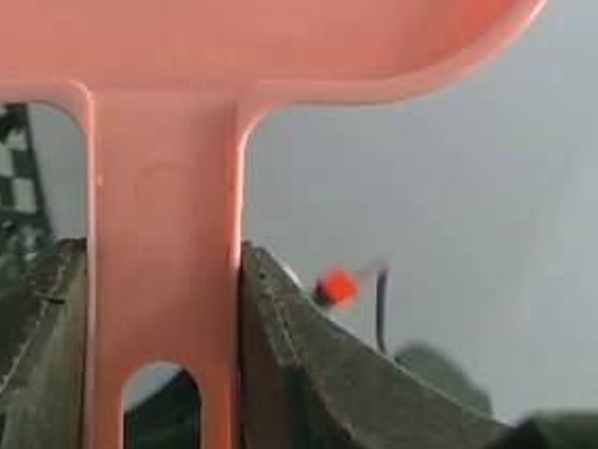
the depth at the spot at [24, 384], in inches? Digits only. 3.2
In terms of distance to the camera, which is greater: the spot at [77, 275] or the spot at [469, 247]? spot at [469, 247]
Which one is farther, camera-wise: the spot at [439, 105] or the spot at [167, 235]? spot at [439, 105]
